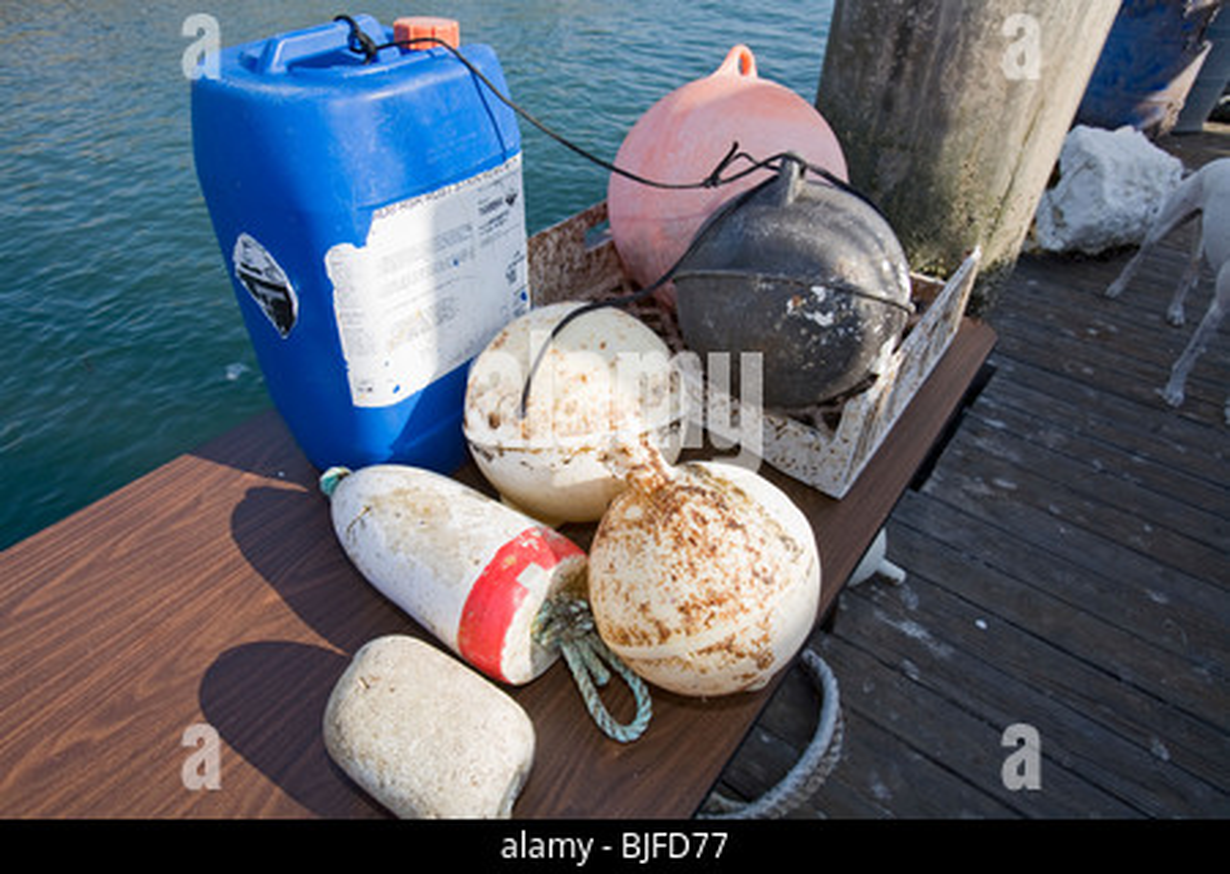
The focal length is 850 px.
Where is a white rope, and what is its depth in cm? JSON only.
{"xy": [804, 763], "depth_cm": 99.0}
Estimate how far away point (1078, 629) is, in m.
1.142
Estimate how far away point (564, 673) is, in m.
0.703
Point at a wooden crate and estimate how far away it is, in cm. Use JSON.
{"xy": [717, 411], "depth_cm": 86.2}
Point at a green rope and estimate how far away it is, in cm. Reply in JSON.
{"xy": [591, 662], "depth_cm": 68.9}
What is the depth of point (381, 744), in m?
0.596
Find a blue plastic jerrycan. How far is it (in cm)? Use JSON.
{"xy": [367, 230], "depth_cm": 68.9}
